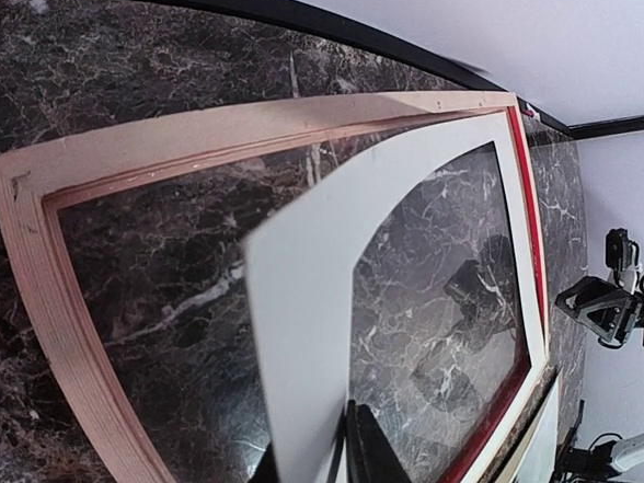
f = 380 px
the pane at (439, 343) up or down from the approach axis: Down.
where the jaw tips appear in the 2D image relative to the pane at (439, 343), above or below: Below.
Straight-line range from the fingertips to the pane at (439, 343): 187 millimeters.
